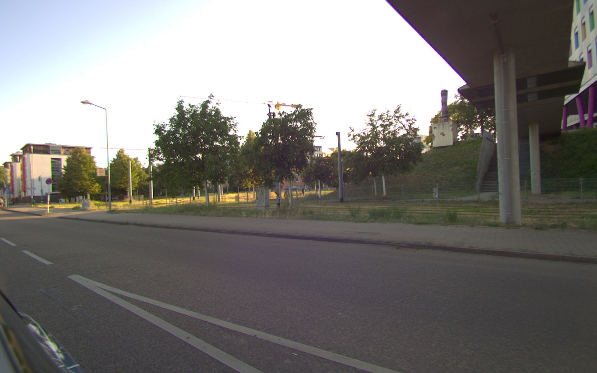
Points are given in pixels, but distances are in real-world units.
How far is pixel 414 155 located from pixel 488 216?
11956 millimetres

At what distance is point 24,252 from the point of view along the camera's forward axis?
339 inches

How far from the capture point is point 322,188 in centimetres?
3535

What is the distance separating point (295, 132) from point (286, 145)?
127 centimetres

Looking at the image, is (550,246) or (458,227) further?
(458,227)

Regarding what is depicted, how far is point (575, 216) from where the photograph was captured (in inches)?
534

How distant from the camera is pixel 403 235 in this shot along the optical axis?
9445mm

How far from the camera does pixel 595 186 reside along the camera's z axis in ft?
80.0

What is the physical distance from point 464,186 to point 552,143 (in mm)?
9519

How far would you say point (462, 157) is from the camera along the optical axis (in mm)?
35733

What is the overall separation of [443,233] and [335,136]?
16337mm

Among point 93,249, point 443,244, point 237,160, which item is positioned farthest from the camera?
point 237,160

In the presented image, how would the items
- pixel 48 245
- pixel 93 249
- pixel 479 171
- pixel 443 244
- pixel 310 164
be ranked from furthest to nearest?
pixel 479 171
pixel 310 164
pixel 48 245
pixel 93 249
pixel 443 244

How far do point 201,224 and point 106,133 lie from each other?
16.5m

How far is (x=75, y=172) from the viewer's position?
5288cm

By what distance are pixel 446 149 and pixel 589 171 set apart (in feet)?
46.9

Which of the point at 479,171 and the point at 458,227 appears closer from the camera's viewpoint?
the point at 458,227

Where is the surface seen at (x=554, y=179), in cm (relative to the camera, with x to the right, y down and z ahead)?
(2251, -49, 2684)

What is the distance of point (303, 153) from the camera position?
1764 cm

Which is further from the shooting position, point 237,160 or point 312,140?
point 237,160

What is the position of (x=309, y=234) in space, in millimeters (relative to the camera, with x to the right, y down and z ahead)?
(516, 1609, 10385)

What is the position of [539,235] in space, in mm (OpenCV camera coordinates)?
(6821, 1348, 8626)

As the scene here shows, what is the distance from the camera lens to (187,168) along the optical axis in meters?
20.7
